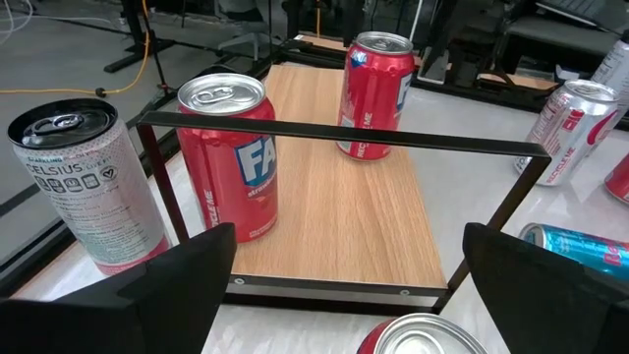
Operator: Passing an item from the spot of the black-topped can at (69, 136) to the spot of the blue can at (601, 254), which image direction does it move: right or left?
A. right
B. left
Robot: A
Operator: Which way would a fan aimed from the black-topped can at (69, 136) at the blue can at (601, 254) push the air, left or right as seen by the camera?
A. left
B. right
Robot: B
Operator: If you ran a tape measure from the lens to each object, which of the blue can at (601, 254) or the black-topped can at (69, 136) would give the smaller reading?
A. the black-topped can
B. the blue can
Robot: A
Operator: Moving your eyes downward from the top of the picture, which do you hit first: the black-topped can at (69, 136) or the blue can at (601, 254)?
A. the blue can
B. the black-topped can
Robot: B
